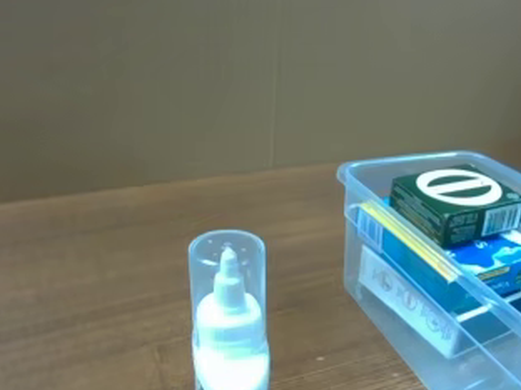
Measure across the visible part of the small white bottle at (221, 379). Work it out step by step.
Physical span ≈ 2.9 cm
Edge pixels: (195, 380), (268, 378)
Apparent span = sqrt((268 - 195)^2 + (380 - 378)^2) = 73 px
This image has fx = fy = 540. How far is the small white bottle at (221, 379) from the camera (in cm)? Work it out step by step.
Distance = focal length * physical span / apparent span = 540 * 2.9 / 73 = 21.5 cm
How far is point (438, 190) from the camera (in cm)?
35.5
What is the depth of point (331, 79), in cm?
61.8
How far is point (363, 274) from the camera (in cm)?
39.1
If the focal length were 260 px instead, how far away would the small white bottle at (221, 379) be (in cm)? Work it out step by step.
Distance = focal length * physical span / apparent span = 260 * 2.9 / 73 = 10.3 cm
